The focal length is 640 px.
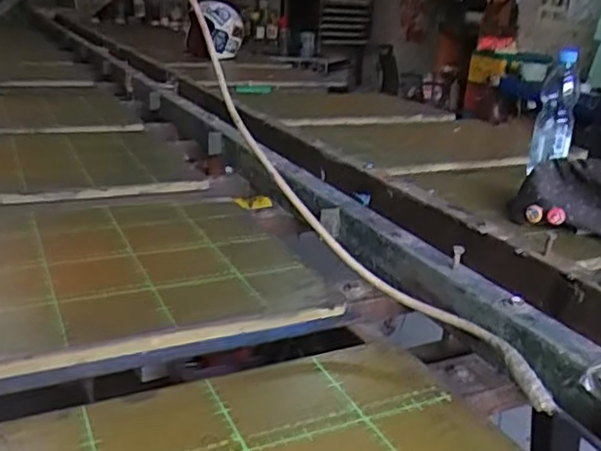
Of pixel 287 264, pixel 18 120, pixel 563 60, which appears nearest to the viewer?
pixel 287 264

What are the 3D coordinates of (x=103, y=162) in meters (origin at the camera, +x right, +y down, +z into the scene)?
(-0.386, -0.123, 1.251)

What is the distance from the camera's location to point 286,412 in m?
0.514

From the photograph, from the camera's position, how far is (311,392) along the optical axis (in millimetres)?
542

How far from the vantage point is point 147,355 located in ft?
2.077

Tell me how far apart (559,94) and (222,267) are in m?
0.719

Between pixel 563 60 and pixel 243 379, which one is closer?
pixel 243 379

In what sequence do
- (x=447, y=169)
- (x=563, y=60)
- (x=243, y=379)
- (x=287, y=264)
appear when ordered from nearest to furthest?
(x=243, y=379) < (x=287, y=264) < (x=563, y=60) < (x=447, y=169)

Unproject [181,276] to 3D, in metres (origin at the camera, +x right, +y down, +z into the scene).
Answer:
(-0.140, 0.060, 0.758)

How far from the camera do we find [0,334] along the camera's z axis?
611 millimetres

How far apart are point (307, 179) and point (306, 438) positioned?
545mm

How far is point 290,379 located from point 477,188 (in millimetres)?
885

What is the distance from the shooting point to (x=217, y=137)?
1.256m

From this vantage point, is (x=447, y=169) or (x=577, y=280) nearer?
(x=577, y=280)

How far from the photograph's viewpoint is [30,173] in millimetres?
1189

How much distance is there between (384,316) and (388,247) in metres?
0.084

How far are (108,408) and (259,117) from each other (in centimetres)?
103.1

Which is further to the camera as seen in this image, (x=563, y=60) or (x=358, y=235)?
(x=563, y=60)

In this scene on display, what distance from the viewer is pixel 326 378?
1.849 feet

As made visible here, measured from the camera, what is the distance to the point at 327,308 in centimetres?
69.9

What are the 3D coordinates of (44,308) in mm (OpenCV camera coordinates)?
(-262, 85, 656)

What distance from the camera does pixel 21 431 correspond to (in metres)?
0.480

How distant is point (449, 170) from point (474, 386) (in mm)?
785
